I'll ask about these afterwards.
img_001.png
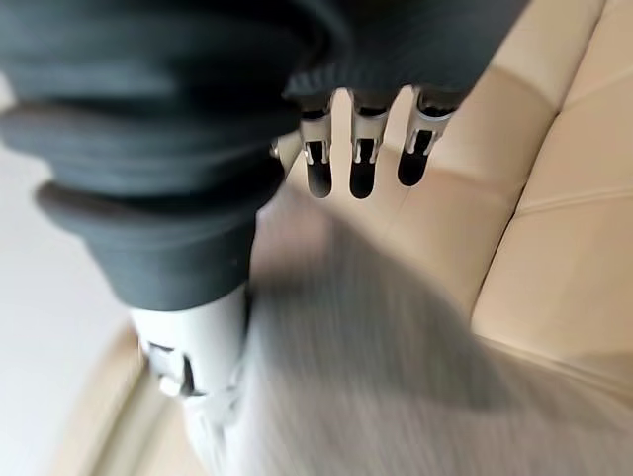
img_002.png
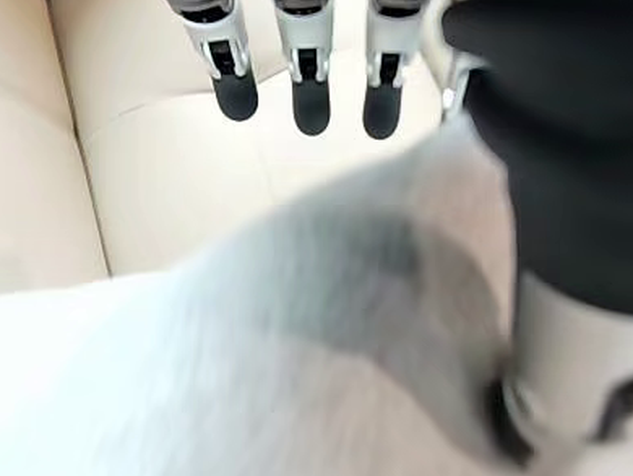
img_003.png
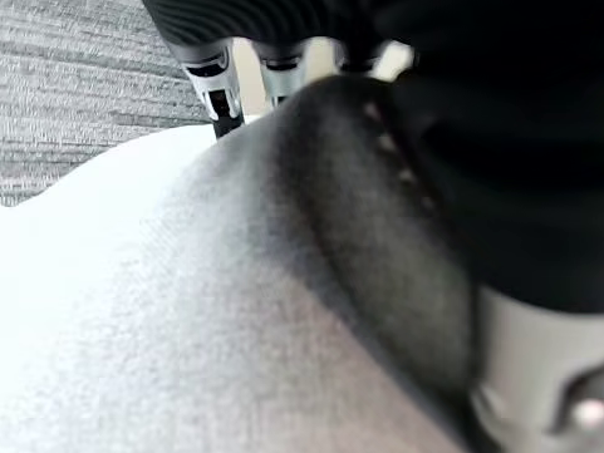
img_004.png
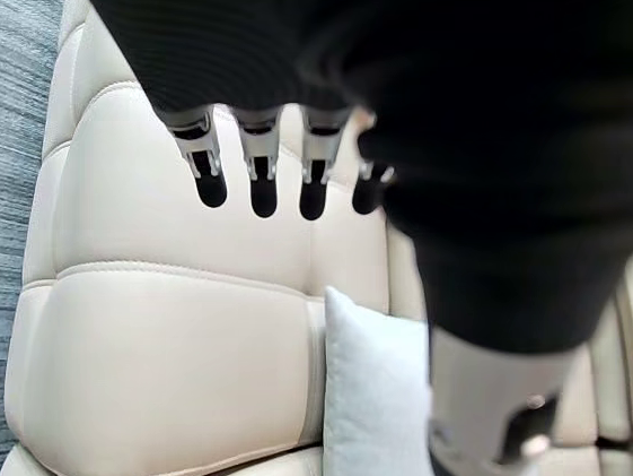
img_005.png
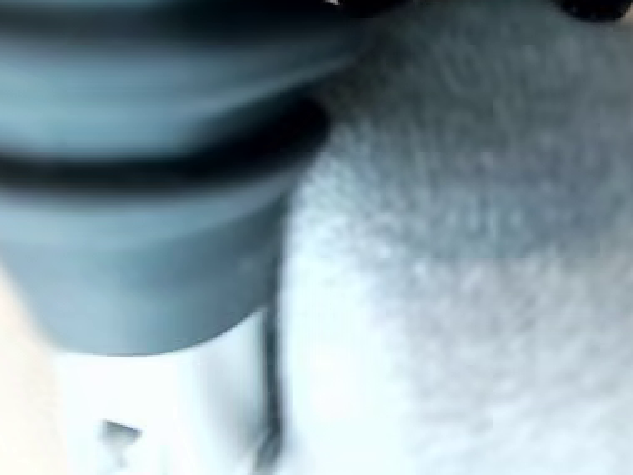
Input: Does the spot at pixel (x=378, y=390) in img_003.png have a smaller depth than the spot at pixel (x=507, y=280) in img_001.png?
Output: Yes.
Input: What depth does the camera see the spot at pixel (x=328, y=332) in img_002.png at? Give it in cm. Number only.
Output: 11.0
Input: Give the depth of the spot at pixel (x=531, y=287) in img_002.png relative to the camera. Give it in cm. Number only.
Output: 7.5
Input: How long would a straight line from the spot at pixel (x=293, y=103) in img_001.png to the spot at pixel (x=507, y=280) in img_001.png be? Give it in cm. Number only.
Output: 50.7
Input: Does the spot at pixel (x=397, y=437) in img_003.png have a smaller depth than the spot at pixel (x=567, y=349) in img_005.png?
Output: No.
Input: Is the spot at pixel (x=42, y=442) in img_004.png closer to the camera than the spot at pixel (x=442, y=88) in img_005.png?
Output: No.
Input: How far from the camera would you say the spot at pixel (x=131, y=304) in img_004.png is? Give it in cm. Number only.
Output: 32.3
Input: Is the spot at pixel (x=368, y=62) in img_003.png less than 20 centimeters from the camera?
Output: Yes.
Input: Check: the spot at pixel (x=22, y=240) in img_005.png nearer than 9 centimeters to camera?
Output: Yes.
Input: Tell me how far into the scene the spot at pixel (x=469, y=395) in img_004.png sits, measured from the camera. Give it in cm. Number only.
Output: 7.1
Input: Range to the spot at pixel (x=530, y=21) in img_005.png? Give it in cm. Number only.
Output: 7.4
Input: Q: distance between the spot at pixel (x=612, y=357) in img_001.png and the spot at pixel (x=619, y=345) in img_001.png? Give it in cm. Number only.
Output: 1.4
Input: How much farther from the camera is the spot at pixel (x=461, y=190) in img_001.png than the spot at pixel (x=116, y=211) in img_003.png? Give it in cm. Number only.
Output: 37.1
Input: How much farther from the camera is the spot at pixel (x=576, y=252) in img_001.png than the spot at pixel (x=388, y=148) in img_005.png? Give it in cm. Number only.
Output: 32.3
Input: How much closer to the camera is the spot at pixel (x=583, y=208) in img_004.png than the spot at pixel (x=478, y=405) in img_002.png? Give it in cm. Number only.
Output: 4.7
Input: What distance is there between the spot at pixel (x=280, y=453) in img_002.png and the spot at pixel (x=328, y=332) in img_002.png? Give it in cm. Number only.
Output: 2.5
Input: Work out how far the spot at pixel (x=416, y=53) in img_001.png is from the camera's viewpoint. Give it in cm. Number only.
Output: 6.6
